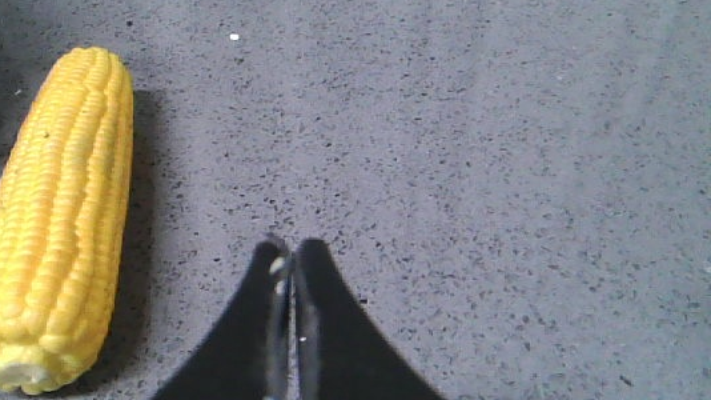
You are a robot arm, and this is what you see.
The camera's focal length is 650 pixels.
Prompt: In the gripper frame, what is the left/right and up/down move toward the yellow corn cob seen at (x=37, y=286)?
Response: left: 78 millimeters and down: 52 millimeters

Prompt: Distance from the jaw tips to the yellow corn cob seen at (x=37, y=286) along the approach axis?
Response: 73 millimeters

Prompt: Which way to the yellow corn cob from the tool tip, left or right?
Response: left

